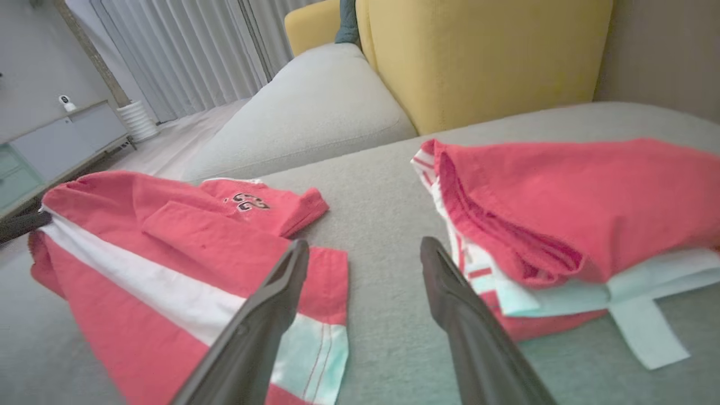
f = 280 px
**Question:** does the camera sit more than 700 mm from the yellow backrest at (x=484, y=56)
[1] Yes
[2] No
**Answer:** 2

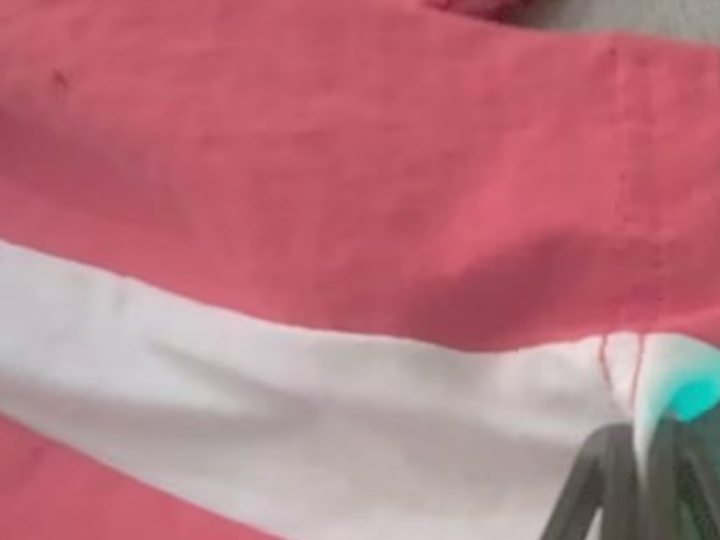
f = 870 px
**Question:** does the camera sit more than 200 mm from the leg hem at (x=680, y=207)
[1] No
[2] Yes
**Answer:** 1

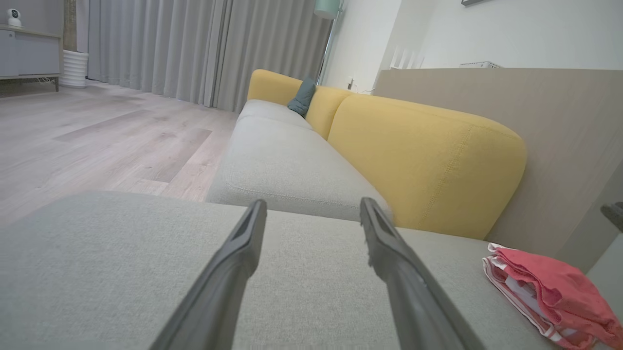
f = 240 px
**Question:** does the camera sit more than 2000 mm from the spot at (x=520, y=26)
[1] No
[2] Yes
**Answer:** 1

